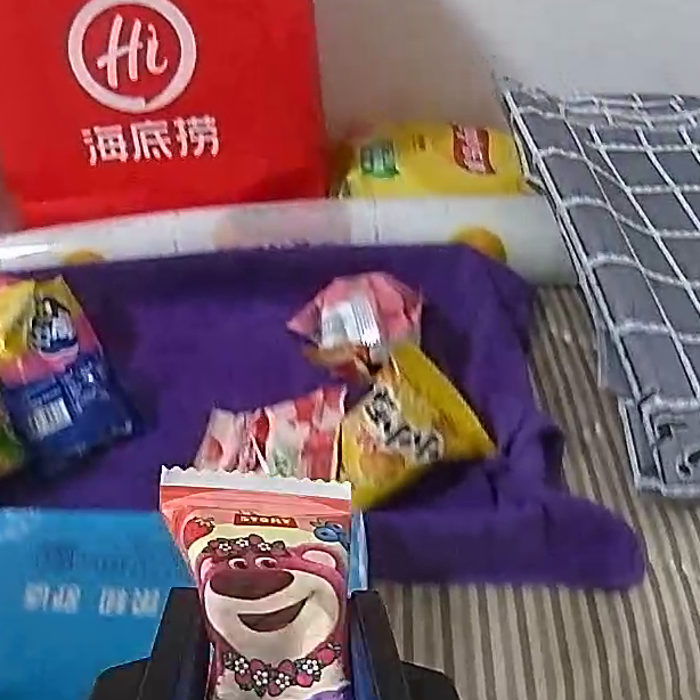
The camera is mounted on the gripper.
Q: Would you say the yellow chip bag seen at (x=415, y=421) or the red paper bag seen at (x=136, y=14) is farther from the camera?
A: The red paper bag.
Q: open gripper how much for the yellow chip bag seen at (x=415, y=421)? A rough figure will do. Say it as you would aloud.
A: Two inches.
Q: From this vantage point, how far off is the purple towel seen at (x=193, y=333)? A rough figure will do. Say it as you would aloud.
A: Sixteen inches.
